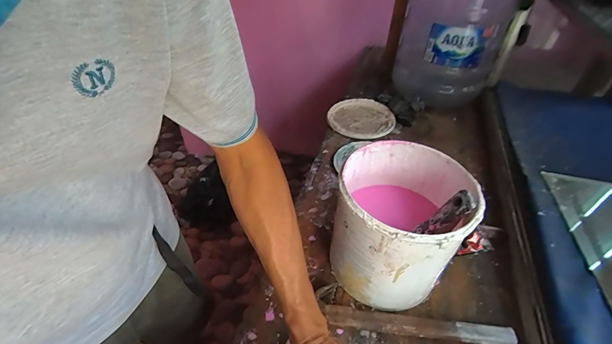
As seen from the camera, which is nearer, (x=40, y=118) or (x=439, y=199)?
(x=40, y=118)

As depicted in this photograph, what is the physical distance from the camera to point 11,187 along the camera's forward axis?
196mm

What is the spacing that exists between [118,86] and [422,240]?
31.4cm

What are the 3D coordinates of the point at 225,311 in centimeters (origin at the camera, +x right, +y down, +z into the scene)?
(-31.1, 53.7, 117.8)

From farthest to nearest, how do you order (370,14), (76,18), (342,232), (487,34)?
(370,14) → (487,34) → (342,232) → (76,18)

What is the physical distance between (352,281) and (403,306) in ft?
0.272

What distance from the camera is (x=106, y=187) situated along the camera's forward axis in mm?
287

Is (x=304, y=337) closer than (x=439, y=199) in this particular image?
Yes

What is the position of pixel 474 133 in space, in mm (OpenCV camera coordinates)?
(446, -103, 813)

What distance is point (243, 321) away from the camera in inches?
44.65

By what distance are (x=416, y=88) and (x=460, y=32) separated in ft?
0.640

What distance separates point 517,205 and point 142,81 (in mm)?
631

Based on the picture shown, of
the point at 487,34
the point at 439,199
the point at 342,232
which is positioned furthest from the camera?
the point at 487,34

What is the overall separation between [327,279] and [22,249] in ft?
1.285

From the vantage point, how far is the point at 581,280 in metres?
0.463

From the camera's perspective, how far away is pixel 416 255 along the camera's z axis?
35.7 cm

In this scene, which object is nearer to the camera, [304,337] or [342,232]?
[304,337]

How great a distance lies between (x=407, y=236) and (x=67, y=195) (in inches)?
12.55

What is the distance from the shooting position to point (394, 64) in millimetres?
974

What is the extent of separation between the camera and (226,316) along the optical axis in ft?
3.837

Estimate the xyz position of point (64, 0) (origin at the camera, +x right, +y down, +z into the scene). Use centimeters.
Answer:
(-12.6, -9.0, 16.1)

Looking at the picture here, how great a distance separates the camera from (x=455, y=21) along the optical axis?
2.403 ft

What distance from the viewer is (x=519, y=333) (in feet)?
1.411
